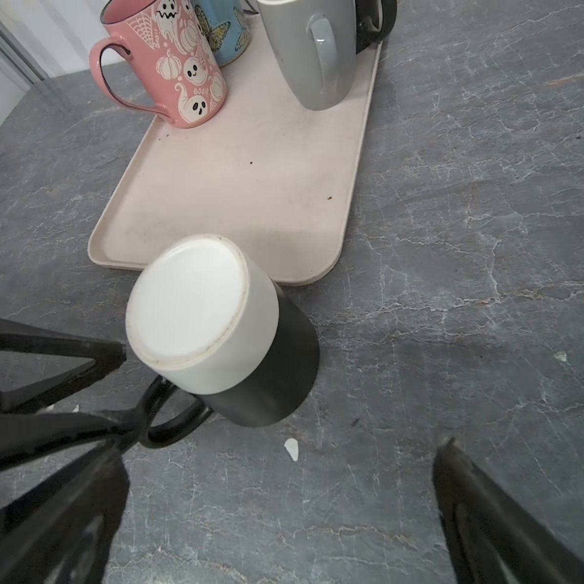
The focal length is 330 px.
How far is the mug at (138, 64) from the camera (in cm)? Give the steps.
True size ≈ 13.0 cm
Opposite edges: (89, 64), (217, 64)
Apparent size = 217 - 89 = 128 px
Distance = focal length · true size / apparent size = 330 · 13.0 / 128 = 33.5 cm
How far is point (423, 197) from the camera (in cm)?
26.1
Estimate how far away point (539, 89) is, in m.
0.27
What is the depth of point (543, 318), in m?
0.20
